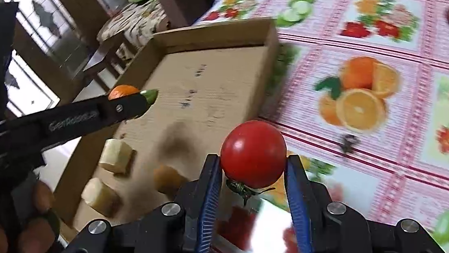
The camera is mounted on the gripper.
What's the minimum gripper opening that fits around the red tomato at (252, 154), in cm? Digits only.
3.0
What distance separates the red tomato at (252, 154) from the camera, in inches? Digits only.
4.1
